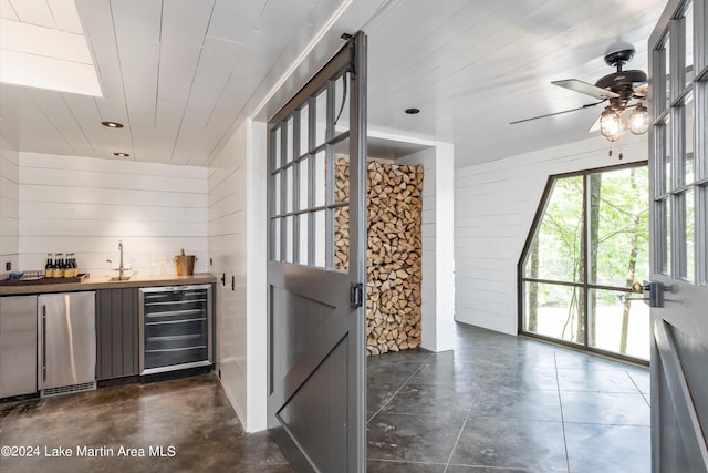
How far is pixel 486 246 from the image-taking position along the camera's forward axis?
18.0ft

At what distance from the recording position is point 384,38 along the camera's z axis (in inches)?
80.2

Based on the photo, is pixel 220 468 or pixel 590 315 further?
pixel 590 315

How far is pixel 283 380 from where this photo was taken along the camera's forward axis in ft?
7.93

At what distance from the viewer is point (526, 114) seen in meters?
3.32

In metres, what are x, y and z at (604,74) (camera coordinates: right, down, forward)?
(1.67, -1.08, 2.58)

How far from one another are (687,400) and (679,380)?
80 millimetres

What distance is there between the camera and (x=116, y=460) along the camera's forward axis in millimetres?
2326

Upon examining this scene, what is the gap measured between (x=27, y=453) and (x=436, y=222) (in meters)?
3.83

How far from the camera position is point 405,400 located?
10.1 feet

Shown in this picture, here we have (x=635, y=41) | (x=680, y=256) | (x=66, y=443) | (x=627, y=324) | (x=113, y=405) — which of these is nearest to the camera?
(x=680, y=256)

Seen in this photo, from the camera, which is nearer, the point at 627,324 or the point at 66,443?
the point at 66,443

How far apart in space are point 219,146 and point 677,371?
11.3 feet

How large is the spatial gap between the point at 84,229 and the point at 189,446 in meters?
2.75

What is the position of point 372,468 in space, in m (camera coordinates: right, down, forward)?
(0.10, 1.32, 2.20)

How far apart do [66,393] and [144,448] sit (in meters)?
1.48

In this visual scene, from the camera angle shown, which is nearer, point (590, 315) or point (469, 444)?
point (469, 444)

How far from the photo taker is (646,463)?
2.21m

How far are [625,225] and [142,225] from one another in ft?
17.1

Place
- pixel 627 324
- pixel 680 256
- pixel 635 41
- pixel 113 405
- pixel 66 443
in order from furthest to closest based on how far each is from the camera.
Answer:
pixel 627 324 → pixel 113 405 → pixel 66 443 → pixel 635 41 → pixel 680 256

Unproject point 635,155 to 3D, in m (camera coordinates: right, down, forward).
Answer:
(2.80, -0.80, 3.83)

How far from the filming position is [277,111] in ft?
8.00

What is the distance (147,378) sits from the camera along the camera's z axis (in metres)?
3.62
